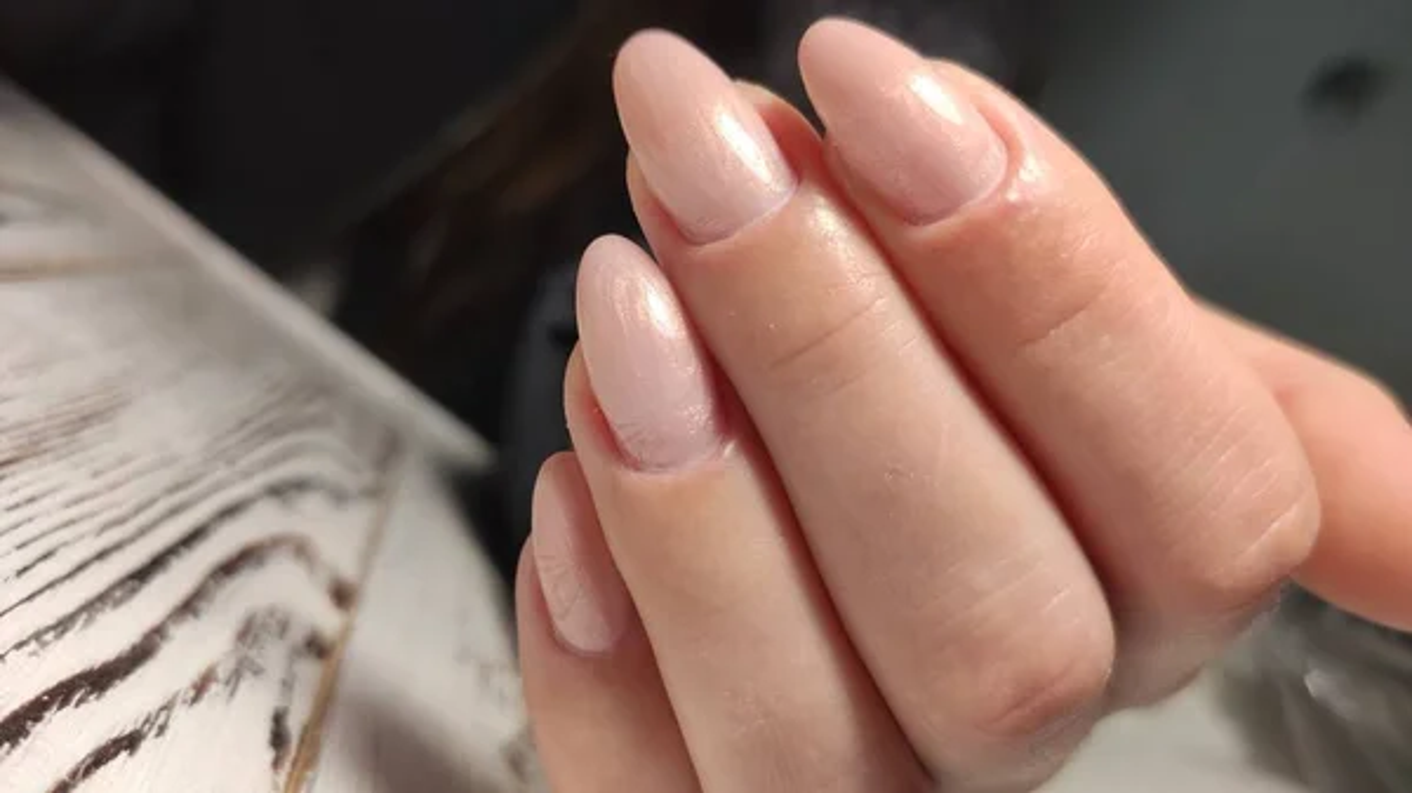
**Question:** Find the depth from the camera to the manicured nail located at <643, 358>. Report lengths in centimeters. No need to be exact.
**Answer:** 14 centimeters

